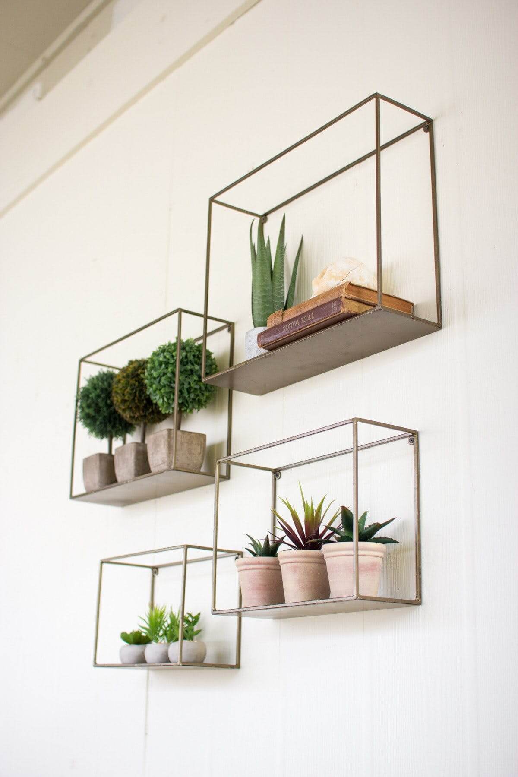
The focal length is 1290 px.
closer one? the white stone / the gray concrete pot @ [183, 453]
Reply in plain English.
Pretty sure it's the white stone.
How far are the stack of book @ [324, 313] and the gray concrete pot @ [183, 453] from each other? Reply in plain English.
~0.50 metres
Find the depth of the point at [470, 247]. Reply in plain English.
It's roughly 2.09 metres from the lens.
What's the depth of the terracotta pot @ [345, 567] in this frame? Reply in plain English.
The depth is 1.97 metres.
Distance of the geometric wire shelf frame @ [354, 328] from the lens? Reply in plain English.
Approximately 2.09 metres.
Please tell me the depth of the stack of book @ [324, 313] as seen from the camera. Reply in plain English.
The depth is 2.08 metres.
